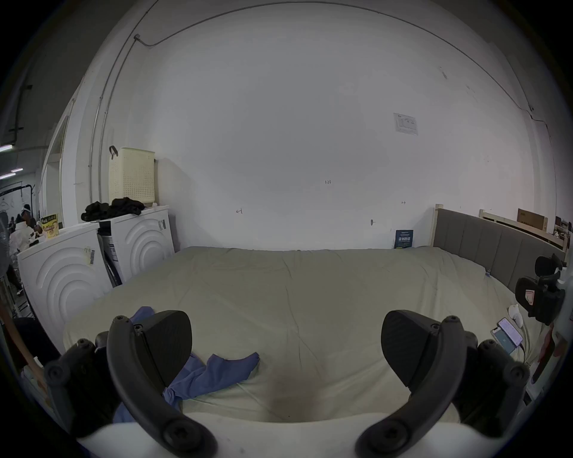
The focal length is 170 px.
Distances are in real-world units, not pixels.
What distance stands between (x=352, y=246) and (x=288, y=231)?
490 mm

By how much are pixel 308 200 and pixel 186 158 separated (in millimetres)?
1047

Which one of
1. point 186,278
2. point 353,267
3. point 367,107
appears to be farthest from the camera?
point 367,107

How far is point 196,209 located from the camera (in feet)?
4.102

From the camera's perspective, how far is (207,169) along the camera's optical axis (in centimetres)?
117.1

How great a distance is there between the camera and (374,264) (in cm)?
85.7

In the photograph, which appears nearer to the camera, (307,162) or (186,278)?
(186,278)

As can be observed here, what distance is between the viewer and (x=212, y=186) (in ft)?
3.928

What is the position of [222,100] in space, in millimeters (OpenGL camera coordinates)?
(-511, 1030, -1027)

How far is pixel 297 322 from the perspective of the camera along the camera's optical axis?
48.7cm

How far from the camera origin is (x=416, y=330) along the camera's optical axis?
0.052m

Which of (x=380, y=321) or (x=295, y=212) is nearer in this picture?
(x=380, y=321)

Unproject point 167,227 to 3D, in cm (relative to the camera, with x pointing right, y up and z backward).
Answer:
(-94.1, 1.6, -113.2)

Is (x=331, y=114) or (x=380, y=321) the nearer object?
(x=380, y=321)

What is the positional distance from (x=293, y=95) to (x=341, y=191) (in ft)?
2.625

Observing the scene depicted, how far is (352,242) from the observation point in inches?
47.13

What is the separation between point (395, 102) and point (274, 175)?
3.811 feet

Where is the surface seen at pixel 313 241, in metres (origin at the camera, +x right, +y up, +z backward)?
(0.192, -0.089, -1.219)

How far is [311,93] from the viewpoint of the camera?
97.3cm

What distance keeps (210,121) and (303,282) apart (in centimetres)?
132.6

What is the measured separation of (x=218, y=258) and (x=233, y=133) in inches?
35.30

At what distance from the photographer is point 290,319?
50.0cm

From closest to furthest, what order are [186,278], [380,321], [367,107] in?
[380,321] < [186,278] < [367,107]
